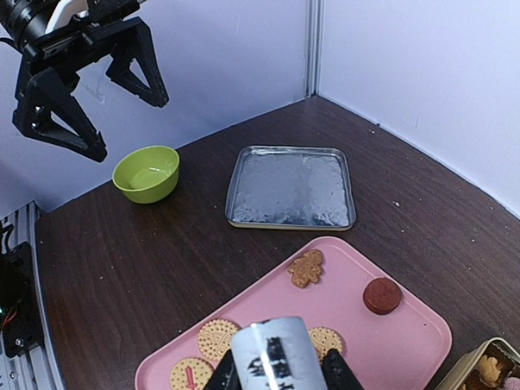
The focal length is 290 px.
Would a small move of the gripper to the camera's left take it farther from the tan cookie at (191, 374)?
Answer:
no
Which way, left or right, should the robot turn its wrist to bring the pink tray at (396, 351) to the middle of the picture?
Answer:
right
